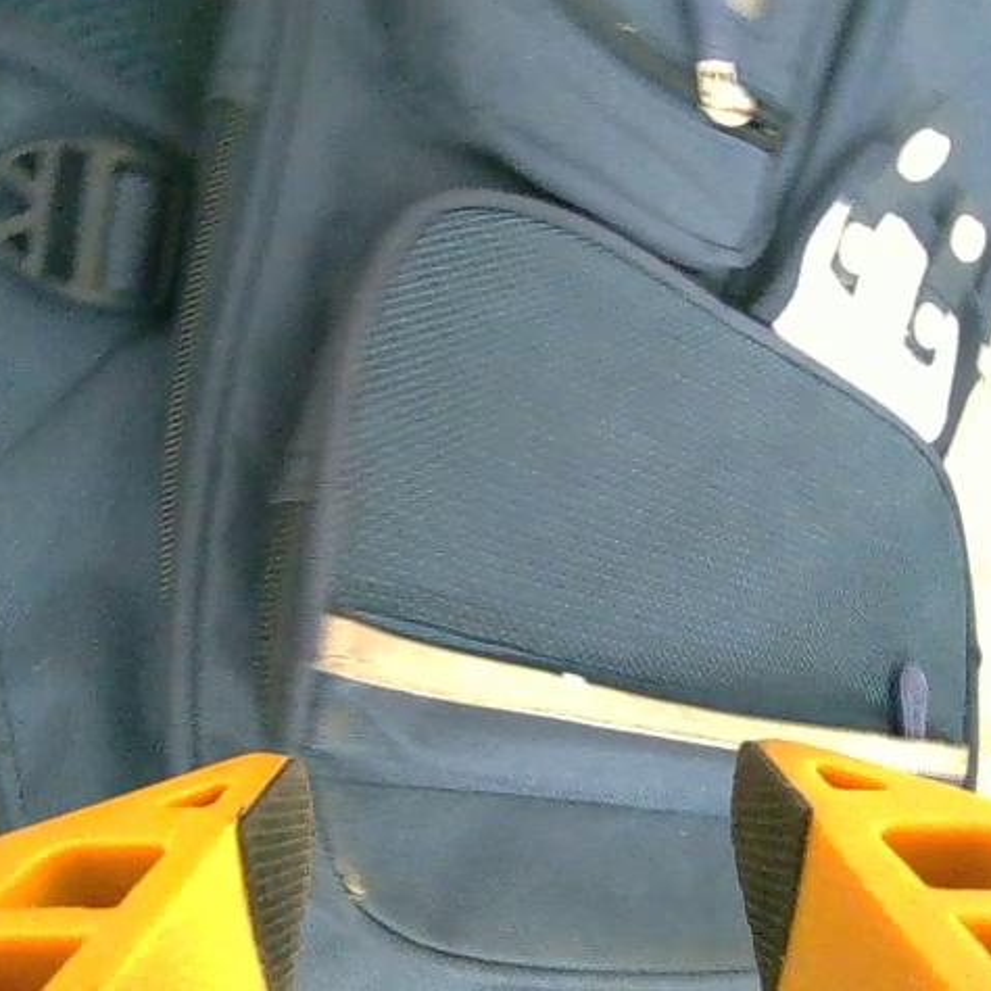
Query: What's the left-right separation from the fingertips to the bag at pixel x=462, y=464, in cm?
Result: 1.0 cm left
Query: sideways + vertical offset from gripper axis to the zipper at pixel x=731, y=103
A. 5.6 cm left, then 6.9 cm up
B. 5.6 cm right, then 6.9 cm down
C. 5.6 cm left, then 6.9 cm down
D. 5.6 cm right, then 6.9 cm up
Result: D
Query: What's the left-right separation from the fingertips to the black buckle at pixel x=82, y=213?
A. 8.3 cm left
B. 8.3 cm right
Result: A
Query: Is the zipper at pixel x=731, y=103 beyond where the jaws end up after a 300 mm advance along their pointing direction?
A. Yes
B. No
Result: B
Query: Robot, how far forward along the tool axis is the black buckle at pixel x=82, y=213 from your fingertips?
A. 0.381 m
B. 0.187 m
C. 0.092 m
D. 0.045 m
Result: C
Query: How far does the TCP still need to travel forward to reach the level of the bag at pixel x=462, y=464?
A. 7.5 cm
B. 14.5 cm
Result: A
